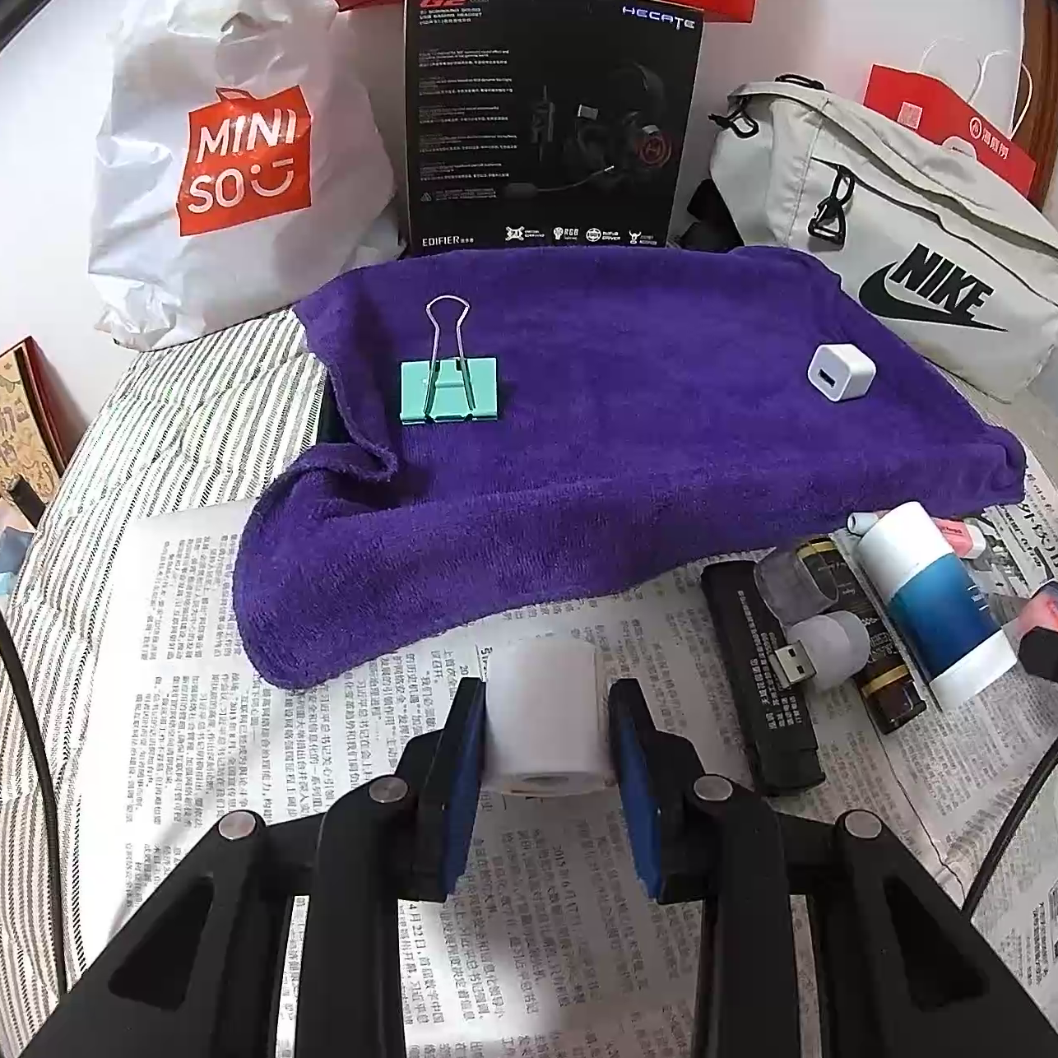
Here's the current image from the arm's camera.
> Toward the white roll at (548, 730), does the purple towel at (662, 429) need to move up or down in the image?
down
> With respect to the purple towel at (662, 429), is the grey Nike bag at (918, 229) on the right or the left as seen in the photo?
right
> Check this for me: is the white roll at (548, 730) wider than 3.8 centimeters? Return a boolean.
false
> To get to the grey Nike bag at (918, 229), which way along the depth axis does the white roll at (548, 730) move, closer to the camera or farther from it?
farther
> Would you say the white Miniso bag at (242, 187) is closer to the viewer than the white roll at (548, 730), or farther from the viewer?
farther
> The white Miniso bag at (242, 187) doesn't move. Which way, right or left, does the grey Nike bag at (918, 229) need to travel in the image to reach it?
left
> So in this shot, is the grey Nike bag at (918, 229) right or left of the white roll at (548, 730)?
right
